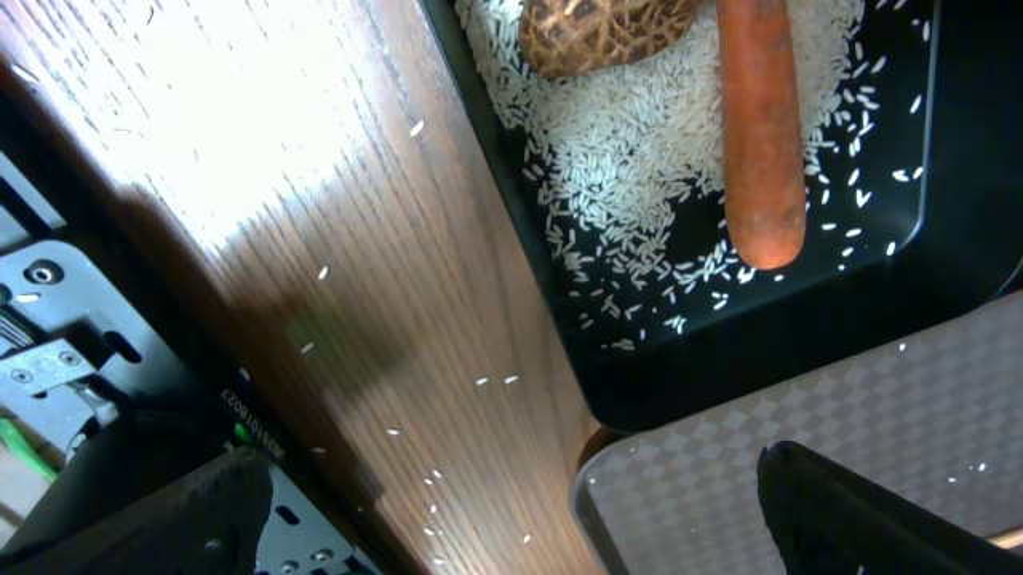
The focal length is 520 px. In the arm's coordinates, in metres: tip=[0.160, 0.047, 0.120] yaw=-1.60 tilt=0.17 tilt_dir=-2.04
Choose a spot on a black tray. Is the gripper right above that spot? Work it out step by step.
Black tray: pixel (804, 320)
Going straight down, the gripper lands at: (463, 207)
Error right in the picture: about 0.158 m
Error up in the picture: about -0.057 m
Picture right, in the arm's axes = (cos(yaw), sin(yaw)) = (cos(-1.60), sin(-1.60)) = (-0.029, -1.000)
Picture up, in the arm's axes = (-sin(yaw), cos(yaw)) = (1.000, -0.029)
Move = error right * picture right + error up * picture up = 0.158 * (-0.029, -1.000) + (-0.057) * (1.000, -0.029) = (-0.062, -0.156) m
New position = tip + move = (0.160, 0.047) + (-0.062, -0.156) = (0.098, -0.109) m
Distance to move = sqrt((-0.062)^2 + (-0.156)^2) = 0.168 m
Lined up (within 0.02 m)? 0.168 >= 0.02, so no
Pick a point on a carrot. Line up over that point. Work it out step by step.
Carrot: pixel (764, 194)
Going straight down, the gripper lands at: (463, 207)
Error right in the picture: about 0.109 m
Error up in the picture: about 0.013 m
Picture right, in the arm's axes = (cos(yaw), sin(yaw)) = (cos(-1.60), sin(-1.60)) = (-0.029, -1.000)
Picture up, in the arm's axes = (-sin(yaw), cos(yaw)) = (1.000, -0.029)
Move = error right * picture right + error up * picture up = 0.109 * (-0.029, -1.000) + 0.013 * (1.000, -0.029) = (0.010, -0.109) m
New position = tip + move = (0.160, 0.047) + (0.010, -0.109) = (0.170, -0.062) m
Distance to move = sqrt(0.010^2 + (-0.109)^2) = 0.109 m
Already lined up (within 0.02 m)? 0.109 >= 0.02, so no
